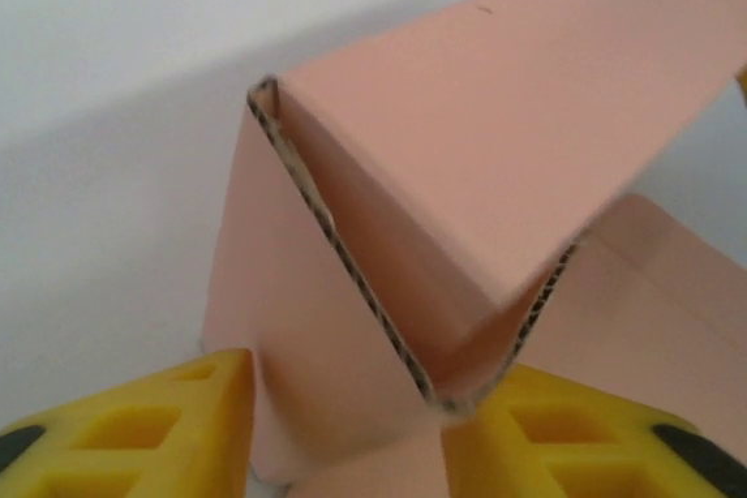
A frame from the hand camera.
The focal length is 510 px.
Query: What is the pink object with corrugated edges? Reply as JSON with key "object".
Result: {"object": "cardboard box"}
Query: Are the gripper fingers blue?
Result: No, they're yellow.
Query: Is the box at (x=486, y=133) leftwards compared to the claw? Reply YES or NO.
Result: NO
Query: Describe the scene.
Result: A pinkish cardboard box with open flaps sits on a pale surface, its corrugated edges showing. Two yellow gripper fingers reach in from the bottom left and bottom right, on either side of one of the box's corners.
